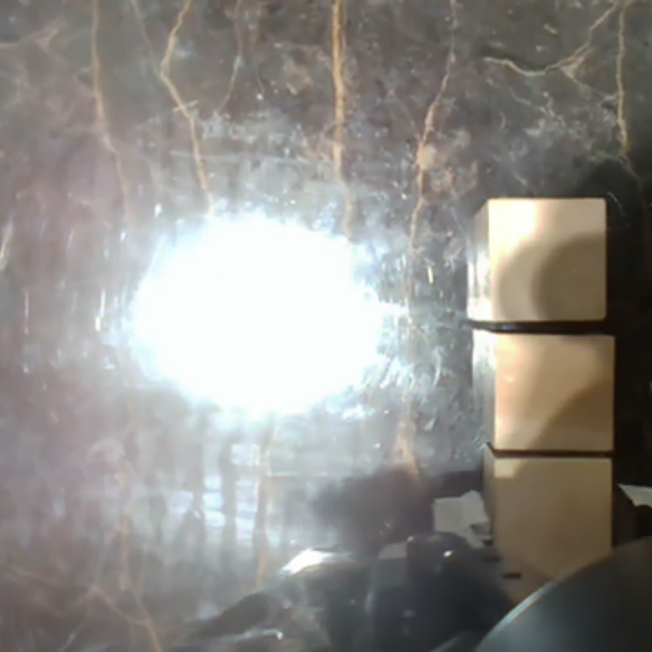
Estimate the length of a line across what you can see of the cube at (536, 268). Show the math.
Physical span ≈ 3.0 cm
Edge pixels: (536, 200), (536, 321)
Span in the image = 321 - 200 = 121 px
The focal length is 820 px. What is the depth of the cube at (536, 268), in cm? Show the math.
Distance = focal length · physical span / span in the image = 820 · 3.0 / 121 = 20.3 cm
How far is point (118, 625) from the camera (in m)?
0.23
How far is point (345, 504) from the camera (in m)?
0.23
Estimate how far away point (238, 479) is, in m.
0.23
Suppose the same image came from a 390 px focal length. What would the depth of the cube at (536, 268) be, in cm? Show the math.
Distance = focal length · physical span / span in the image = 390 · 3.0 / 121 = 9.7 cm
